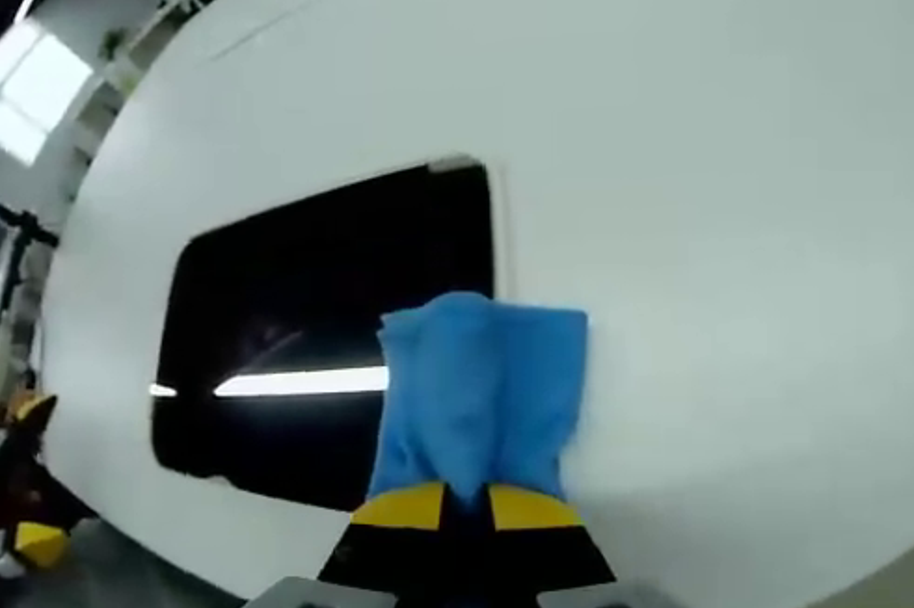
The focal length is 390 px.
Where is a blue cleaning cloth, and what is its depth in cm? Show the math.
Location: (488, 374)
Edge pixels: (472, 501), (486, 300)
Span in pixels = √((486 − 472)² + (501 − 300)²) = 201 px
Physical span ≈ 6.0 cm
Depth = focal length × physical span ÷ span in pixels = 390 × 6.0 ÷ 201 = 11.6 cm
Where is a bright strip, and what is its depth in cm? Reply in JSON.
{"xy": [356, 380], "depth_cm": 16.2}
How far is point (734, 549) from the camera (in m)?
0.10
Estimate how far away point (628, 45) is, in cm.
18.0
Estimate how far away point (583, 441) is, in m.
0.13
